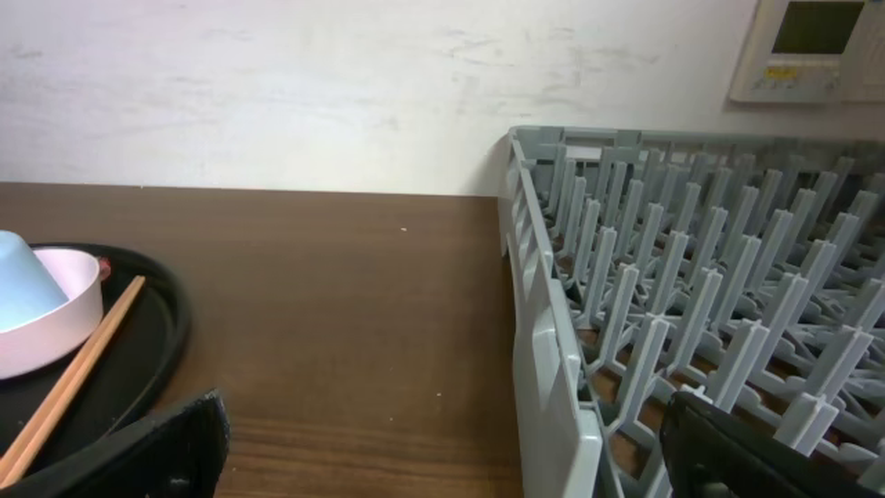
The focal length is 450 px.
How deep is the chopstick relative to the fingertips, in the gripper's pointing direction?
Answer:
145 mm
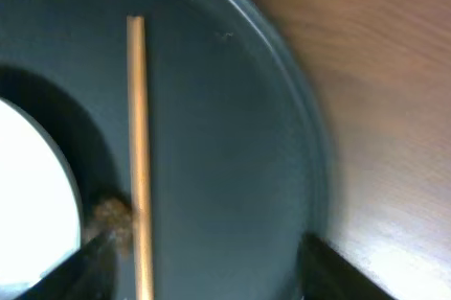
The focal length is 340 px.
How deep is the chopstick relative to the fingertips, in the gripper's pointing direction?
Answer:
133 mm
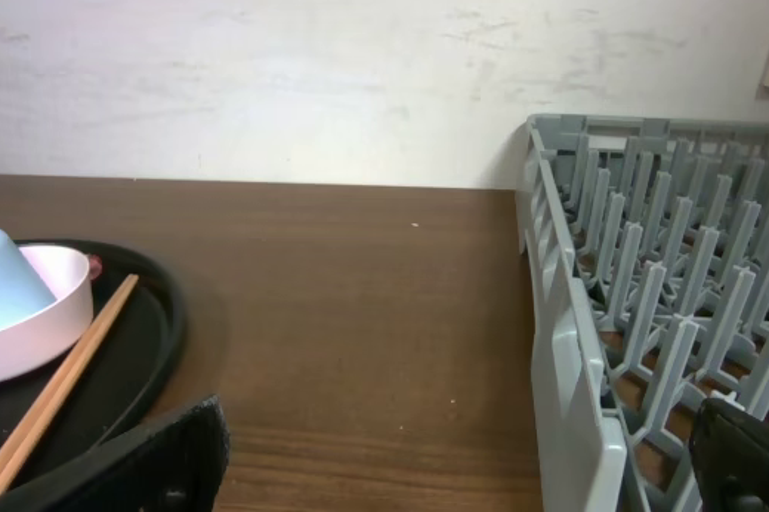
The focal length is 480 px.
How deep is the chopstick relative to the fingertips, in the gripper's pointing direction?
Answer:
179 mm
